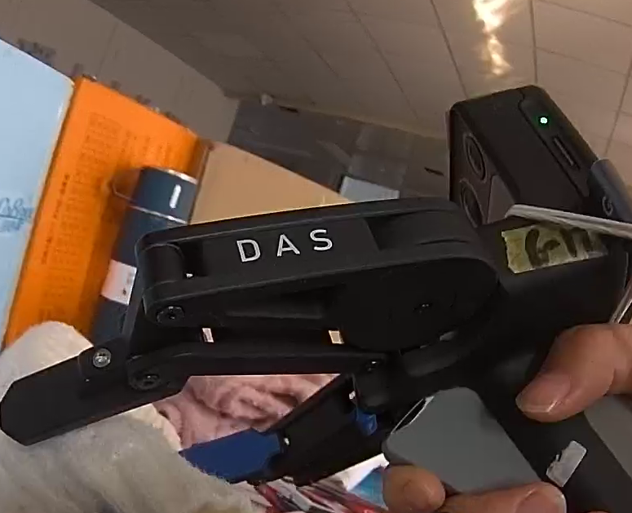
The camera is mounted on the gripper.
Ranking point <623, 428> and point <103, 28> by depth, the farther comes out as point <103, 28>.
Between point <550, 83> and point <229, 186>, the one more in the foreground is point <229, 186>.
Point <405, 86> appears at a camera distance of 4.67 meters.
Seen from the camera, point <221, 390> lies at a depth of 0.44 meters.
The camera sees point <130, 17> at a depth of 4.76 meters.
